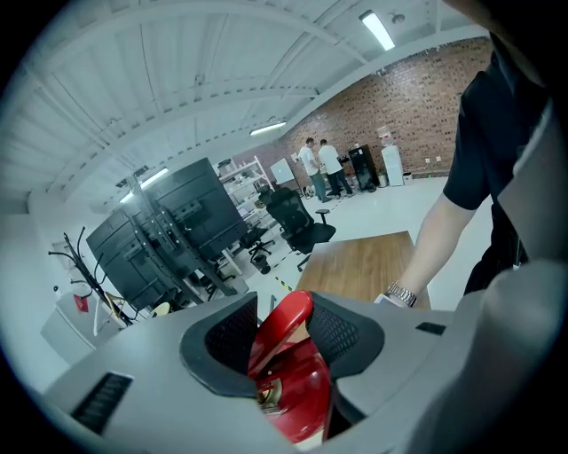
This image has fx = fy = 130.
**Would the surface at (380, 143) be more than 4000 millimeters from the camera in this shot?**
Nope

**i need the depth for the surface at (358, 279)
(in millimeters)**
533 millimeters

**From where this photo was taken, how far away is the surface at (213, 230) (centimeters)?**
95.4 centimeters

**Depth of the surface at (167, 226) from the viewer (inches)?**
28.5 inches

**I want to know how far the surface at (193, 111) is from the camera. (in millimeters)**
1459 millimeters

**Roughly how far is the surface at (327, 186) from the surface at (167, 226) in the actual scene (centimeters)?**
430.3 centimeters

